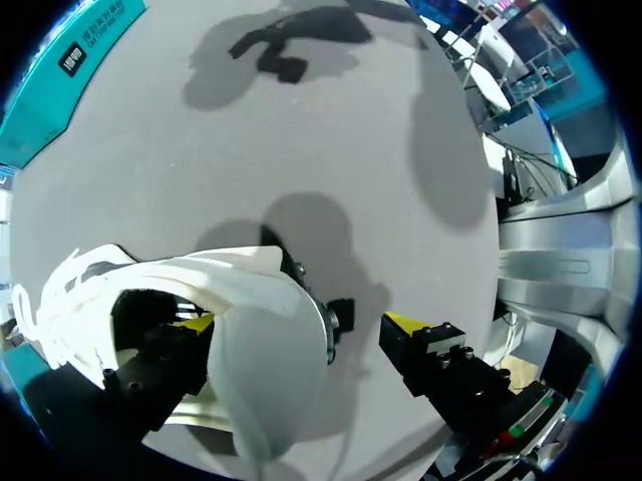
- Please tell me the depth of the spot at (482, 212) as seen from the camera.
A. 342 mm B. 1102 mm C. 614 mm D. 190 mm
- D
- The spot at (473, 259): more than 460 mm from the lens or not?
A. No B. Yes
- A
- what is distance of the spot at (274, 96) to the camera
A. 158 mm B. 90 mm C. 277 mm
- A
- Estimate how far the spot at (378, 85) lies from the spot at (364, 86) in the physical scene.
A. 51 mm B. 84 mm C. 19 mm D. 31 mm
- C
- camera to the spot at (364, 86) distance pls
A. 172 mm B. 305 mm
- A
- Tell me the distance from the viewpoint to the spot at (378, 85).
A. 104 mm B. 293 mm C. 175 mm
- C
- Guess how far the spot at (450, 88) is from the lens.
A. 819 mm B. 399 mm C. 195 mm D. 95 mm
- C
